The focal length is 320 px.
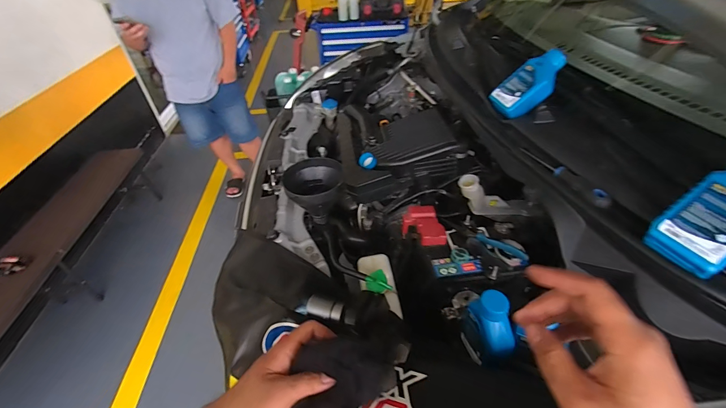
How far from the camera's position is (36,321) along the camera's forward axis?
181.2 cm

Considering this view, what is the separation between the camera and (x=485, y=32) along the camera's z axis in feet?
3.227

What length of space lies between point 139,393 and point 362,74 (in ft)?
5.916

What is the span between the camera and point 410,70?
1.360 meters

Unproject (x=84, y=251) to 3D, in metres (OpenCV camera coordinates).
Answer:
(-1.869, 0.317, 2.177)

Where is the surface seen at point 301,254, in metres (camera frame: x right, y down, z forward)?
(-0.136, 0.111, 0.718)

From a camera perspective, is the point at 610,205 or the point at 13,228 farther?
the point at 13,228

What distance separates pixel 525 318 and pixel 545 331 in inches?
0.96

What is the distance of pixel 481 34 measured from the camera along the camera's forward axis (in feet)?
3.229

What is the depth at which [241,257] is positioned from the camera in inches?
28.17

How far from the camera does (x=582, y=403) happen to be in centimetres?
20.6

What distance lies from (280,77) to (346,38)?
40.33 inches

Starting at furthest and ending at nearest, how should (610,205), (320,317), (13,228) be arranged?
(13,228) > (320,317) > (610,205)

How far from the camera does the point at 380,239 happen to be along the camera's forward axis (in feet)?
2.796

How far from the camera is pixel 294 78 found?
187.2 cm

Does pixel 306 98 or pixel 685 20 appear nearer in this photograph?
pixel 685 20

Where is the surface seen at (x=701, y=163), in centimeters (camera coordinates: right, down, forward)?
(46.3, -5.5, 44.4)

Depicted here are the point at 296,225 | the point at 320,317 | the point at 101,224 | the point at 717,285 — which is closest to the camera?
the point at 717,285

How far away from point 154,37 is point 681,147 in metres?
2.490

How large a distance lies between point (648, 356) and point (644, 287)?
0.340 metres

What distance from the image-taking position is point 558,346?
0.775 ft

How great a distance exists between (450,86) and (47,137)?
7.775 ft

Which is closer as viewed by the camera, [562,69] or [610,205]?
[610,205]
